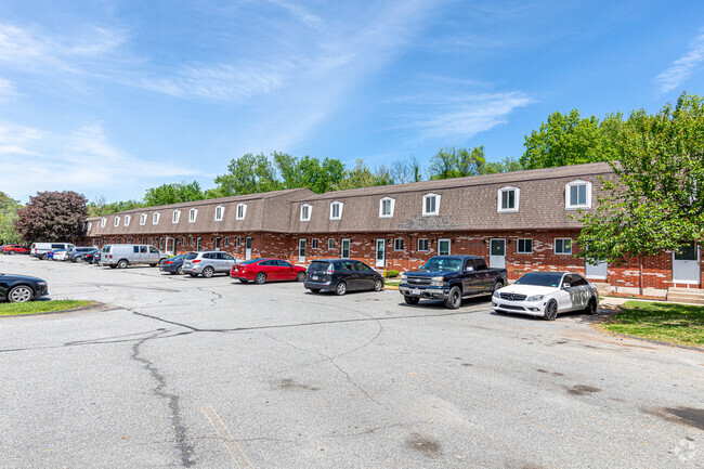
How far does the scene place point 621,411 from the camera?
203 inches

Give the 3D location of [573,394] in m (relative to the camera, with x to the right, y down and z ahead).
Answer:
(3.06, 2.21, 5.71)

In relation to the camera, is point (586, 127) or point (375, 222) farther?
point (586, 127)

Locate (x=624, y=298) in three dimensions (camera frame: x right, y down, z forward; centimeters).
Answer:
(1216, 285, 1844)

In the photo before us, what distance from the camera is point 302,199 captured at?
37.6m

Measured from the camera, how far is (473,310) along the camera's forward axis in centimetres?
1444

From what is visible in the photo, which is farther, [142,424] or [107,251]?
[107,251]

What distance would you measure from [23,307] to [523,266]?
73.5 feet

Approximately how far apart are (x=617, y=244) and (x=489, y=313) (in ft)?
14.2

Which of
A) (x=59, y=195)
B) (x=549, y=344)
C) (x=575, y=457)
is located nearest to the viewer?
(x=575, y=457)

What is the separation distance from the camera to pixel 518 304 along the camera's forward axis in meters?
12.8

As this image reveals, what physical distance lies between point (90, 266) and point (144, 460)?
128 ft

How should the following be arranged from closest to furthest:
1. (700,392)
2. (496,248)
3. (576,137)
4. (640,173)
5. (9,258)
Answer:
(700,392)
(640,173)
(496,248)
(576,137)
(9,258)

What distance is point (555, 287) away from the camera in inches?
525

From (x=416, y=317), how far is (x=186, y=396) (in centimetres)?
813

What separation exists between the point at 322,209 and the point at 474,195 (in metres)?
13.5

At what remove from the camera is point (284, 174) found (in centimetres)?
7531

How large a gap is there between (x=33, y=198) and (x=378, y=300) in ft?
224

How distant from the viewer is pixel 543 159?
151 ft

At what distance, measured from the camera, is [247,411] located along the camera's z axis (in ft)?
16.2

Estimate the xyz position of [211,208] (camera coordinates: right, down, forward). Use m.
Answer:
(-13.90, -2.58, 40.94)

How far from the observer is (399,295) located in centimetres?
1869
